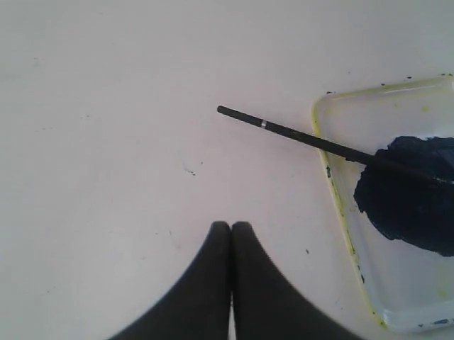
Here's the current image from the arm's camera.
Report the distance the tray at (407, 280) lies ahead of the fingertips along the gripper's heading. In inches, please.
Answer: 6.9 in.
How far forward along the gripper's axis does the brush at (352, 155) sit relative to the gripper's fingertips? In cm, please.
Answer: 25.3 cm.
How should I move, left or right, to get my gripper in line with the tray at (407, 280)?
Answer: Right.
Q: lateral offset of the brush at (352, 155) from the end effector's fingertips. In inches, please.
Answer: Right by 5.3 in.
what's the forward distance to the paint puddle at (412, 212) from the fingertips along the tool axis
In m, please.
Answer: 0.219 m.
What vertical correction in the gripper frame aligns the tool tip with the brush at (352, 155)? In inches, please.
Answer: Down by 2.5 in.
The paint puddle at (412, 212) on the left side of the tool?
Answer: No.
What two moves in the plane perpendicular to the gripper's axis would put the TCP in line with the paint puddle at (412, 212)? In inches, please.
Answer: Right by 7.5 in and down by 4.4 in.
